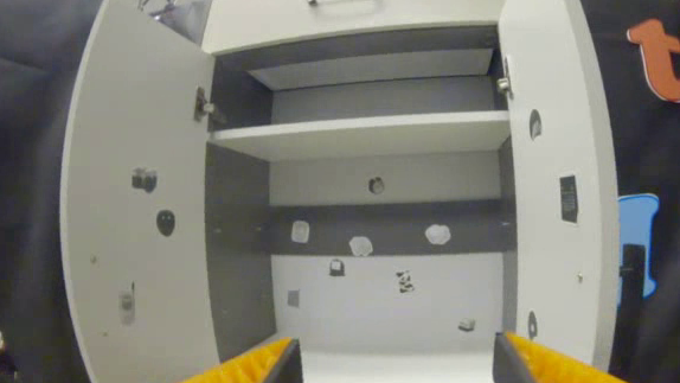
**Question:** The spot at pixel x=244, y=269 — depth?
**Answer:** approx. 70.5cm

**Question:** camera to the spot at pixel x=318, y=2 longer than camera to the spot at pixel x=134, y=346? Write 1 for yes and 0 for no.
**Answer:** 1

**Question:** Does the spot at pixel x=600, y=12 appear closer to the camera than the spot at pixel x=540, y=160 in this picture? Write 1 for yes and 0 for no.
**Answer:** 0

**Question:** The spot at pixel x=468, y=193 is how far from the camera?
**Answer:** approx. 75.0cm

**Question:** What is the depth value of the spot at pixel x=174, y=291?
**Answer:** approx. 46.9cm

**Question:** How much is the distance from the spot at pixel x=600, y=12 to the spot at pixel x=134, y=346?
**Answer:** approx. 125.5cm

